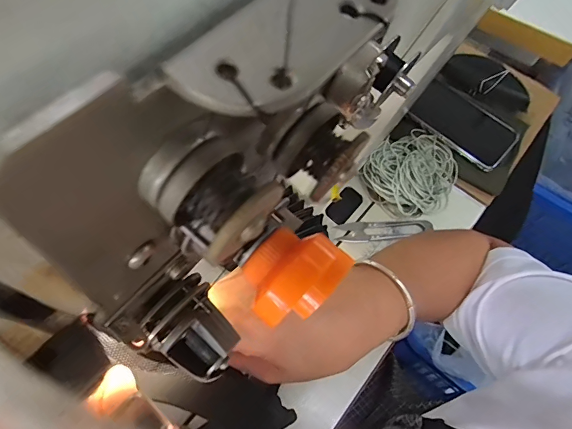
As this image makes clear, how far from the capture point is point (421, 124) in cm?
55.9

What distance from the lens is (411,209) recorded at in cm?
51.3

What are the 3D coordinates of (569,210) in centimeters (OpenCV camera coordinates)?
(52.4, -0.8, 77.9)

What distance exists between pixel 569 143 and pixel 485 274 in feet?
2.175

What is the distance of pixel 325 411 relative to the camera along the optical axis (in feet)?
1.322

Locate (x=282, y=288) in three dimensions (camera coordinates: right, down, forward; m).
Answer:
(-0.001, 0.015, 0.085)

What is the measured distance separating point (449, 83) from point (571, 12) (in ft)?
1.828

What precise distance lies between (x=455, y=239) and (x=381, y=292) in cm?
16.6

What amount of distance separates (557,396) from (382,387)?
1.054 ft

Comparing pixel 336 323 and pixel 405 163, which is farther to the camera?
pixel 405 163

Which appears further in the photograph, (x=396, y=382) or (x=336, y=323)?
(x=396, y=382)

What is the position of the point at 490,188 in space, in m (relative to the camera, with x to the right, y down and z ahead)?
(0.260, -0.032, 0.532)

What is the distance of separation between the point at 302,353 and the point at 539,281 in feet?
0.697

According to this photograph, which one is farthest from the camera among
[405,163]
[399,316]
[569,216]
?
[569,216]

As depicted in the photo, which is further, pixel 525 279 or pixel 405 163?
pixel 405 163

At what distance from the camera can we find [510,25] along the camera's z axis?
72.8 cm

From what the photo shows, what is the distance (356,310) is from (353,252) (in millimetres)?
246

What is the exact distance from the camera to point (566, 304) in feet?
0.974

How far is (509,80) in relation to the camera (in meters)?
0.590

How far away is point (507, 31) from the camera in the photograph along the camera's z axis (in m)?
0.741

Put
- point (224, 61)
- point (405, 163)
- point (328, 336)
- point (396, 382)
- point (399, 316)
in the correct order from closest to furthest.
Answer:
point (224, 61)
point (328, 336)
point (399, 316)
point (405, 163)
point (396, 382)

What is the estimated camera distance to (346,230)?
0.497 m

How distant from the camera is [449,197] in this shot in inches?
21.17
